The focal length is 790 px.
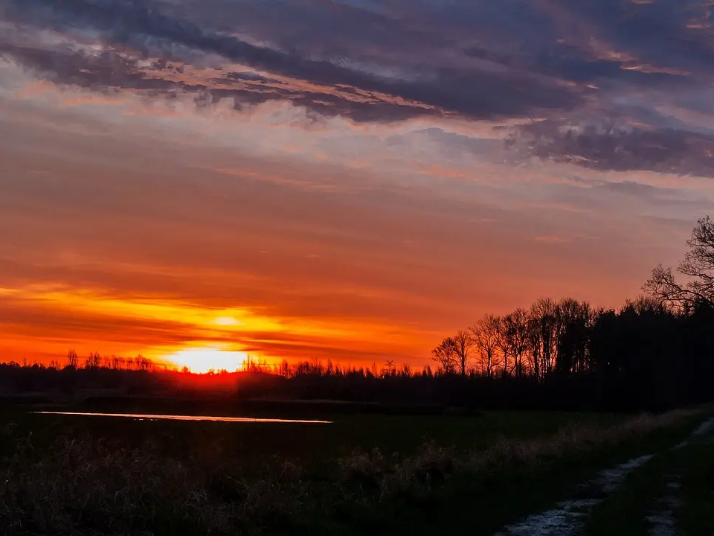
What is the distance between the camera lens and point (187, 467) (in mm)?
13969

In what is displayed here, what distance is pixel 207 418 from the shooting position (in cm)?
7491

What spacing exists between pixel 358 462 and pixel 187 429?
82.3ft

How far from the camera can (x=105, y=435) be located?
3920cm

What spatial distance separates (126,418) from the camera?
6233 centimetres

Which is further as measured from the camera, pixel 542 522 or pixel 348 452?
pixel 348 452

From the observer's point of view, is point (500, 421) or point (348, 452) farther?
point (500, 421)

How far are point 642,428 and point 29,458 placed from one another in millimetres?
31327

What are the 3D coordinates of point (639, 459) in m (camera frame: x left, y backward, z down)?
(-9.00, -24.95, 6.09)

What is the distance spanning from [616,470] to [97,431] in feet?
98.7

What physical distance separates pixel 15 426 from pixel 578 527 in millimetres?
10067

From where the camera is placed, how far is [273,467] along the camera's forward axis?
649 inches

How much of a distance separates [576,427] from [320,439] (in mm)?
14138

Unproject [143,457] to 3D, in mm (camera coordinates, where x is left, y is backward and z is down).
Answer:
(3705, -13887, 3294)

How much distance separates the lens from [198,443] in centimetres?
2463

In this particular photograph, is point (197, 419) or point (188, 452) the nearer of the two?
point (188, 452)

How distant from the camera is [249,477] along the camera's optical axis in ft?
48.7

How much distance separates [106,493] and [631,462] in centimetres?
1775

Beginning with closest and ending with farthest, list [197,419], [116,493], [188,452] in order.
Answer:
[116,493]
[188,452]
[197,419]

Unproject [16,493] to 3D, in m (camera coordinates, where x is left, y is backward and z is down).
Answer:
(4.38, -10.33, 2.91)

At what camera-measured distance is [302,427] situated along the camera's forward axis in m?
55.7

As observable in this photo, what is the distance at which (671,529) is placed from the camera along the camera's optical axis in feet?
41.4

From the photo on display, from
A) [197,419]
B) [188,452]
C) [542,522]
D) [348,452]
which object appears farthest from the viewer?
[197,419]
